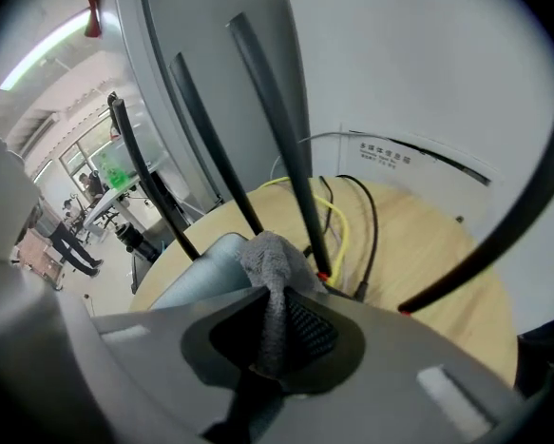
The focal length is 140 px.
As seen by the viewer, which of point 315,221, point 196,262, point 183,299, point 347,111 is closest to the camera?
point 315,221

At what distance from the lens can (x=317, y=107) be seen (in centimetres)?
27.9

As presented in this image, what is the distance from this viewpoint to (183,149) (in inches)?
9.51

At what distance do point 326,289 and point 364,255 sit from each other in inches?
3.22

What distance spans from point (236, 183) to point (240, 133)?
0.297 meters

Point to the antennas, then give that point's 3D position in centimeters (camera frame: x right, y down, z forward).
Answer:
[278,120], at (0.1, -5.1, 6.3)

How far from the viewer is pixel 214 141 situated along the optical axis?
101 millimetres

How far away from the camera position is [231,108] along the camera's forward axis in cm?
28.7

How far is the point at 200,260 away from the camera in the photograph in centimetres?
15.2

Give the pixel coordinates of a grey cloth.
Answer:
(270, 263)

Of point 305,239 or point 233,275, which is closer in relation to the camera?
point 233,275

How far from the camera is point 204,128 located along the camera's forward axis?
0.304ft

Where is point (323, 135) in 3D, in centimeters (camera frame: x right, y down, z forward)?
(11.8, -21.7, 31.8)

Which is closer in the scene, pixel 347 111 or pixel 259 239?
pixel 259 239

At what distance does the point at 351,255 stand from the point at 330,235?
0.039 meters

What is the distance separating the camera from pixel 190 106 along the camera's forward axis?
8.0 cm

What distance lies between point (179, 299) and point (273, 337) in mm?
102

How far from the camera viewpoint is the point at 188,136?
24.2 centimetres

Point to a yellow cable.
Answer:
(344,225)

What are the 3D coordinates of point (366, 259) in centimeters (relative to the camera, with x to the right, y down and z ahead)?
(11.2, 4.7, 16.2)
